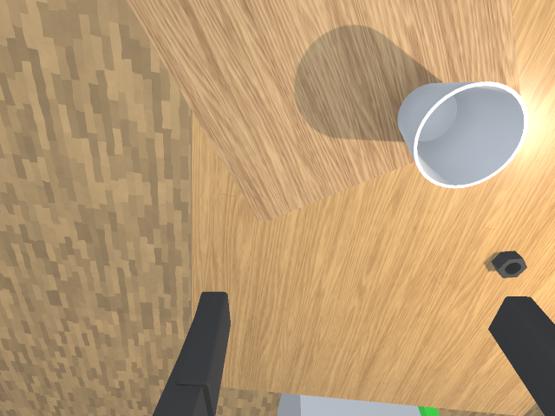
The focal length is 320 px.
**Question:** When you look at this picture and think about how far things are from the camera, which would you say is nearer, the cup @ [462, 130] or the nut @ [512, 267]? Answer in a sentence.
**Answer:** Looking at the cup @ [462, 130] and the nut @ [512, 267], what sits nearer the lens is the cup.

**Question:** Find the depth of the spot at pixel [42, 65]. Answer in a sentence.
**Answer:** The camera sees the spot at pixel [42, 65] at a depth of 98.9 cm.

**Question:** Tell me which of the spot at pixel [114, 397] and the spot at pixel [284, 296] sits nearer to the lens. Answer in a sentence.
**Answer:** Of the spot at pixel [114, 397] and the spot at pixel [284, 296], the lower depth value goes to the spot at pixel [284, 296].

**Question:** Tell me the distance from the camera to the spot at pixel [142, 263]. Answer in a sentence.
**Answer:** The depth of the spot at pixel [142, 263] is 137.8 cm.

**Question:** between the spot at pixel [249, 402] and the spot at pixel [128, 278] which is further from camera
Answer in a sentence.
**Answer:** Comparing how far the spot at pixel [249, 402] and the spot at pixel [128, 278] are from the camera, the farther is the spot at pixel [249, 402].

**Question:** The spot at pixel [376, 355] is how far from the camera? Answer in a sentence.
**Answer:** The spot at pixel [376, 355] lies at roughly 54.1 cm from the camera.

**Question:** Distance, the cup @ [462, 130] to the nut @ [512, 267]? Answer in a sentence.
**Answer:** The actual distance between the cup @ [462, 130] and the nut @ [512, 267] is close to 23.3 cm.

**Question:** Calculate the distance from the spot at pixel [142, 263] to the spot at pixel [249, 402]. Answer in a sentence.
**Answer:** The Euclidean distance from the spot at pixel [142, 263] to the spot at pixel [249, 402] measures 113.4 cm.

